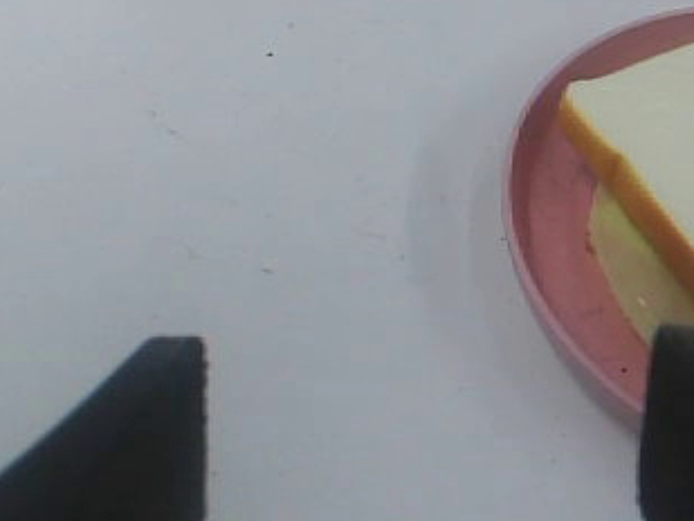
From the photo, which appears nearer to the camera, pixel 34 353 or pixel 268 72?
pixel 34 353

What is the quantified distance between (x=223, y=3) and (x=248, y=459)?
22.3 centimetres

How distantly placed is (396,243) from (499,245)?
3.9cm

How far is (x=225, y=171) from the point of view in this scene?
0.452m

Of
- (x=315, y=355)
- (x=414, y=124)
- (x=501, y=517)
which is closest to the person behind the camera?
(x=501, y=517)

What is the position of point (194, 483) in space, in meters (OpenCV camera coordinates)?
(-0.015, 0.022, 0.119)

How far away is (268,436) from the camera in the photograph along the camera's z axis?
1.265 feet

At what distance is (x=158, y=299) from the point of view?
1.374ft

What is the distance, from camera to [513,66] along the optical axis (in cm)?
47.7

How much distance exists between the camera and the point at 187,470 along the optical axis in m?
0.115

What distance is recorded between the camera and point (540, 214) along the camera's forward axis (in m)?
0.414

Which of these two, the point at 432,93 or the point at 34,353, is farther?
the point at 432,93

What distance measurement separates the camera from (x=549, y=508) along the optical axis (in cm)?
36.6

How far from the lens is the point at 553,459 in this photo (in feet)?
1.231

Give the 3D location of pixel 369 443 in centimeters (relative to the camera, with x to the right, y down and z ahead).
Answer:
(0.8, 6.0, 38.2)

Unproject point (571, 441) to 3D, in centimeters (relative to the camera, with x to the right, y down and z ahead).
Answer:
(7.5, 5.9, 37.8)

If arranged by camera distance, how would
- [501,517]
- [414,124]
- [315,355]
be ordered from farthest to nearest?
[414,124] > [315,355] > [501,517]

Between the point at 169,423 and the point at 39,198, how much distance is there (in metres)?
0.359

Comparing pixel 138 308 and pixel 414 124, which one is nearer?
pixel 138 308

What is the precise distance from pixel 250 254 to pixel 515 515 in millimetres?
137

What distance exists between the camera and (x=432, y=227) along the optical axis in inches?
16.94

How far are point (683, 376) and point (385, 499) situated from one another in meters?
0.275

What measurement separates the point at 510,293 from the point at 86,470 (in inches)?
13.01
